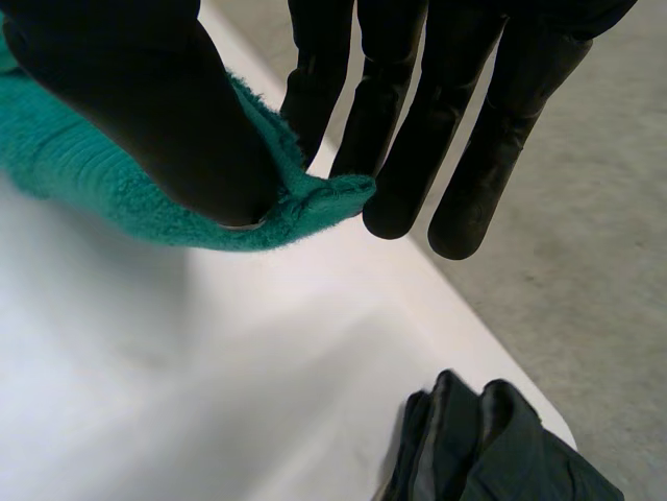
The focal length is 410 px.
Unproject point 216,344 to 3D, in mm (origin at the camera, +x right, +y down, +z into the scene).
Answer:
(-100, 86, 360)

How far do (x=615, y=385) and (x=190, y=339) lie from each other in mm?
599

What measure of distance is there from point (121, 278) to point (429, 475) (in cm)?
29.6

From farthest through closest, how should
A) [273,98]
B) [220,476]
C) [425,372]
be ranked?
[273,98] > [425,372] > [220,476]

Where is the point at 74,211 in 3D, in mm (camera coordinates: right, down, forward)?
(-228, -32, 363)

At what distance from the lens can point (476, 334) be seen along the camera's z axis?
0.644 meters

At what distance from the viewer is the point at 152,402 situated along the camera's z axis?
0.301 meters

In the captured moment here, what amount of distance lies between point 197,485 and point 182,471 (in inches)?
0.56

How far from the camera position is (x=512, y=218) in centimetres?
62.0

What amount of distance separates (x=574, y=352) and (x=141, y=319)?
0.599 metres

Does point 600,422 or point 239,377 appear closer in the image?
point 239,377

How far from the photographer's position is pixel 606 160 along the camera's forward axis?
1.763 ft

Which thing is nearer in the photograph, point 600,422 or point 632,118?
point 632,118

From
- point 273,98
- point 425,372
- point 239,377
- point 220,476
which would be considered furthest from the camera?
point 273,98

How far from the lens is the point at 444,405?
368 millimetres

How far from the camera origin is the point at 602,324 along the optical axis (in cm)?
58.2

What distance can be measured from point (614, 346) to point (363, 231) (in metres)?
0.396

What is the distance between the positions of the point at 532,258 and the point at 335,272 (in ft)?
1.026

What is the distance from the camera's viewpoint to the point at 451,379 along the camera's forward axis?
39.1cm

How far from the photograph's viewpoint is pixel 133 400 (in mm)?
295

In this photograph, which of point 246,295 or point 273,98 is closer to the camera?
point 246,295

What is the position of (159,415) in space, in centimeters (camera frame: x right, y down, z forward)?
(-12.4, 12.3, 29.8)

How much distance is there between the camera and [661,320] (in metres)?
0.543
